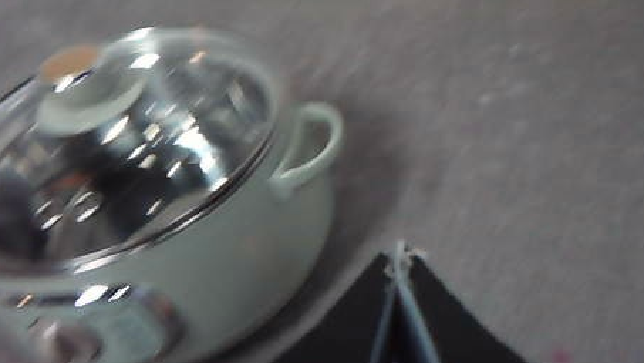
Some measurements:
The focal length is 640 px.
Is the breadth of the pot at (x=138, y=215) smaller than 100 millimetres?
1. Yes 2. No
2
